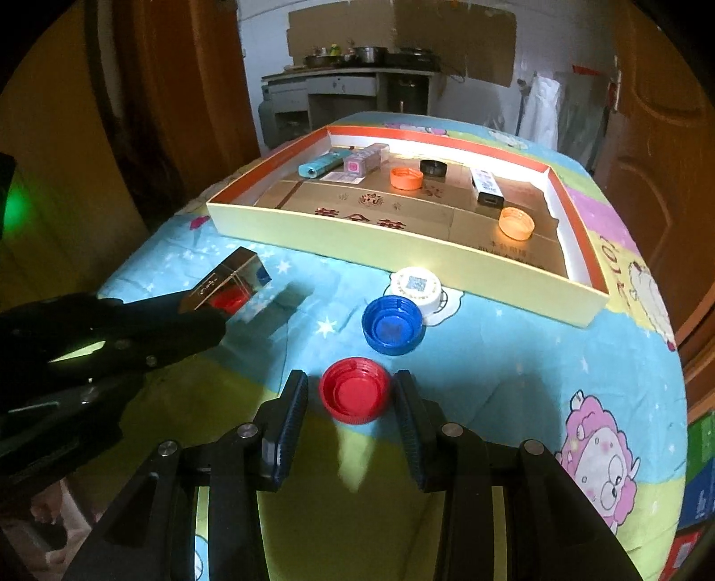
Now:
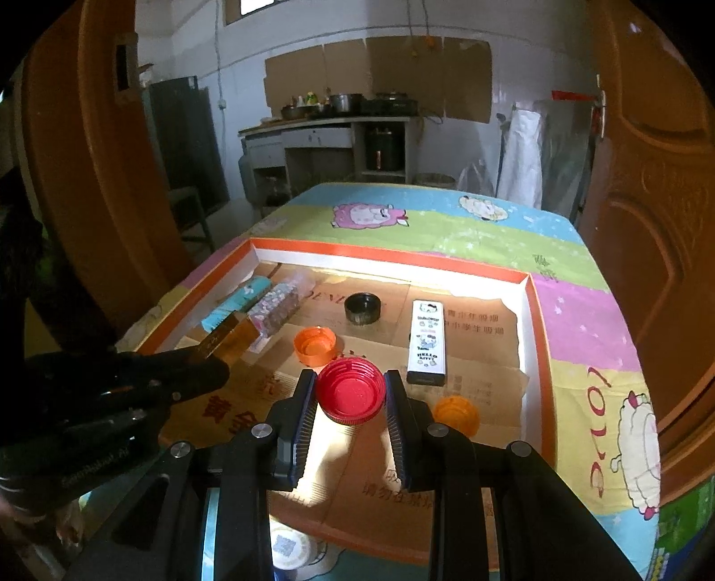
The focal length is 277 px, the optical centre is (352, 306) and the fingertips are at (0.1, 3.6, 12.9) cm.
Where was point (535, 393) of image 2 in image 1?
[567, 227]
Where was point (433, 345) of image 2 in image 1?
[490, 185]
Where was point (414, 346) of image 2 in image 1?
[478, 184]
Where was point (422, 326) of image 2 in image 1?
[480, 177]
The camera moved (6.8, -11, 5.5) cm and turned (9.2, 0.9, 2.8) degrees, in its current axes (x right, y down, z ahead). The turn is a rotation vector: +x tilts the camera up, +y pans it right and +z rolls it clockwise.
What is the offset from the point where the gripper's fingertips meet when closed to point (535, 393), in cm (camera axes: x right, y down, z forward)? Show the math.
Same point in image 1: (567, 227)
Lens distortion: too large to triangulate
Depth by eye ≈ 14.7 cm
Right of the camera ≈ 12.1 cm
Down from the camera ≈ 5.8 cm
From the fingertips = (right, down, depth) - fingertips = (12.1, 5.8, 14.7) - (0.1, 3.6, 12.9) = (12.0, 2.2, 1.8) cm
If I closed now, would that point be between the fingertips? no
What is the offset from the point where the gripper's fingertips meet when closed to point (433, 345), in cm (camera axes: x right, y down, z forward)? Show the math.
Same point in image 1: (490, 185)
Lens distortion: too large to triangulate
Depth by eye ≈ 18.2 cm
Right of the camera ≈ 5.5 cm
Down from the camera ≈ 2.7 cm
From the fingertips = (right, down, depth) - fingertips = (5.5, 2.7, 18.2) - (0.1, 3.6, 12.9) = (5.4, -0.9, 5.3) cm
If I closed now, would that point be between the fingertips? no
